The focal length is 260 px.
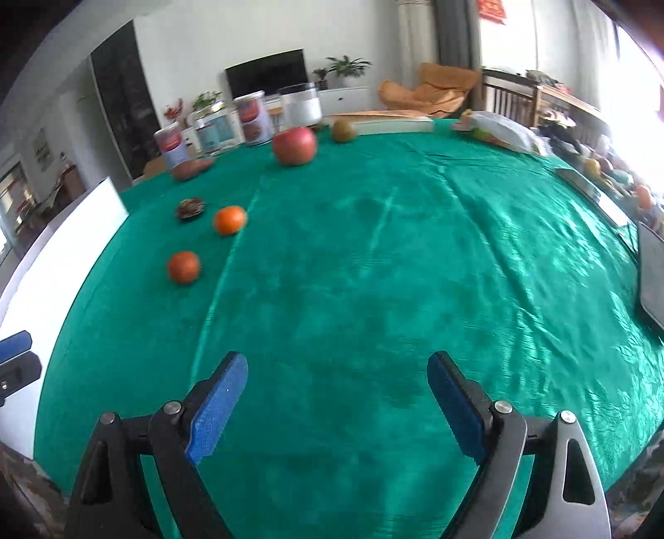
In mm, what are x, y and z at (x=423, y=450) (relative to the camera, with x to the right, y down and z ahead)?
(45, 85, 106)

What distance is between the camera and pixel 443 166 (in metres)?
0.305

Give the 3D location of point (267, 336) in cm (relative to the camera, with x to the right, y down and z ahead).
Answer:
(-4.7, 3.4, 16.6)

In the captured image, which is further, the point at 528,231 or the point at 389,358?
the point at 528,231

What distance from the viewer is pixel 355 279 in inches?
7.44

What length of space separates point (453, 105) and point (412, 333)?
1945 mm

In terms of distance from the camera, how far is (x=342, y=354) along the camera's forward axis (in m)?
0.151

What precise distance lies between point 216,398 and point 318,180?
290mm

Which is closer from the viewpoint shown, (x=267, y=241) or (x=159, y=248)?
(x=267, y=241)

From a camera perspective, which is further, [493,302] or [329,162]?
[329,162]

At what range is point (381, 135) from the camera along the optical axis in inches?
16.63

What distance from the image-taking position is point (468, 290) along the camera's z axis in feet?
0.553

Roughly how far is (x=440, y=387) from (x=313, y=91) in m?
0.568

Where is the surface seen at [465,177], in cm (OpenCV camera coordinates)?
(16.9, -14.1, 28.1)

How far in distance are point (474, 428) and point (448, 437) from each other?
0.058 m

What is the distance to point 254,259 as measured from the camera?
22.0cm

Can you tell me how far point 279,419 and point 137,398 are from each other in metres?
0.122

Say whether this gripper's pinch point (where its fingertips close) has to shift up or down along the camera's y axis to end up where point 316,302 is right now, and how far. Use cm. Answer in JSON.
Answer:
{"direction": "up", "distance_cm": 2.5}

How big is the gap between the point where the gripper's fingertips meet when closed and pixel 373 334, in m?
0.036

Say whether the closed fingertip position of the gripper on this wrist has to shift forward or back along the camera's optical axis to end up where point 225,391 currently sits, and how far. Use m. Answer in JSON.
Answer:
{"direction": "back", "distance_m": 0.042}

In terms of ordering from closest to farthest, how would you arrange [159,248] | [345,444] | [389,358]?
[345,444], [389,358], [159,248]

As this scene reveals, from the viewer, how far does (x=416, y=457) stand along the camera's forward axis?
4.10 inches

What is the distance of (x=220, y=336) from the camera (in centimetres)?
16.9

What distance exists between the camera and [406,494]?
0.300 feet

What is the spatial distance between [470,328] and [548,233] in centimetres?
16.7

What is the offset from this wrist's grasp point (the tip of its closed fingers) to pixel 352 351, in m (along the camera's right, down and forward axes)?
(0.009, 0.004, 0.022)

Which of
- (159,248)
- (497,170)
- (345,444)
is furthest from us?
(497,170)
